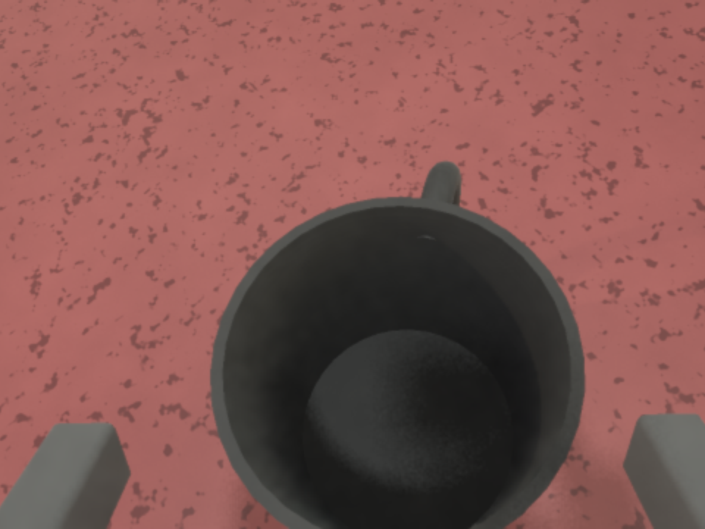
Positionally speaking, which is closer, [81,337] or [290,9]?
[81,337]

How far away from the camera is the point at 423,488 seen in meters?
0.196

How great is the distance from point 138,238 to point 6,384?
83 millimetres

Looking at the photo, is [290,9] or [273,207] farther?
[290,9]

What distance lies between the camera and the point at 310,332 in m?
0.188

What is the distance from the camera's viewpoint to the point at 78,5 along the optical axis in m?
0.360

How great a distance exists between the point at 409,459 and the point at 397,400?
0.87 inches

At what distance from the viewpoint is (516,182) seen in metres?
0.257

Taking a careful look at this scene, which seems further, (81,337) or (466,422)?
(81,337)

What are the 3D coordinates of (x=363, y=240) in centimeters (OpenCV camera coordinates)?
(0.3, -0.7, 15.9)

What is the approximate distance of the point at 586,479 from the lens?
194 mm

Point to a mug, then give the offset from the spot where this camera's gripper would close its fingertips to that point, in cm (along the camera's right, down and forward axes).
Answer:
(398,369), offset (1.5, 1.3, 13.0)

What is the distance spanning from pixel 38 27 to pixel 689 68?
0.385 meters

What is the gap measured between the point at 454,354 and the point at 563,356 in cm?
9.3

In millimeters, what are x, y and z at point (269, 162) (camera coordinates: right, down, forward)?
(-42, -52, 281)

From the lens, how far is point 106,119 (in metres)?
0.309

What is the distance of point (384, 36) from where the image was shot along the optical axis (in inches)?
12.36

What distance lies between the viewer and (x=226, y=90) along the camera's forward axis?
30.8 centimetres
